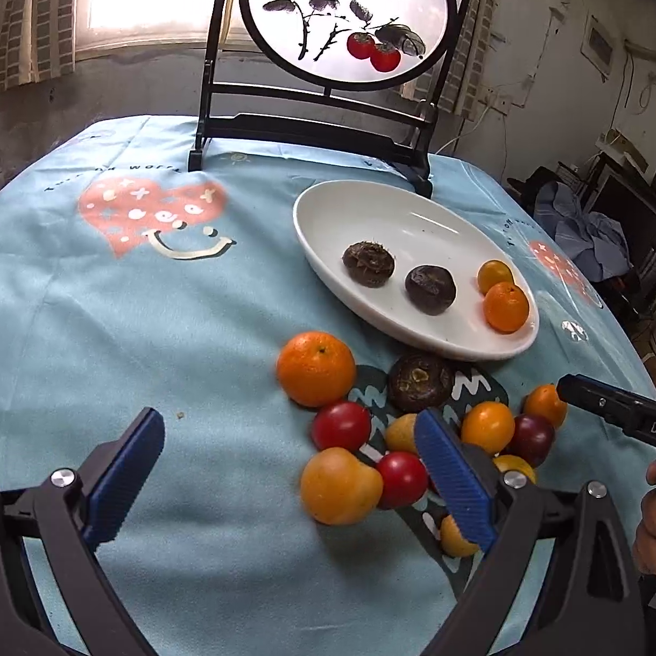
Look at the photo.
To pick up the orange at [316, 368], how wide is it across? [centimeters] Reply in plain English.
The real width of the orange at [316, 368] is roughly 4 cm.

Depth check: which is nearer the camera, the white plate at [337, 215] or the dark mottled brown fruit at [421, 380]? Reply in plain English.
Measured from the camera, the closer of the white plate at [337, 215] and the dark mottled brown fruit at [421, 380] is the dark mottled brown fruit.

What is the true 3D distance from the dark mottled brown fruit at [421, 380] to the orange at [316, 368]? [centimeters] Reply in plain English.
Between the dark mottled brown fruit at [421, 380] and the orange at [316, 368], the distance is 7 cm.

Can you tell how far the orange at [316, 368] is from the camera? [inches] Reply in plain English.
The z-distance from the camera to the orange at [316, 368] is 7 in.

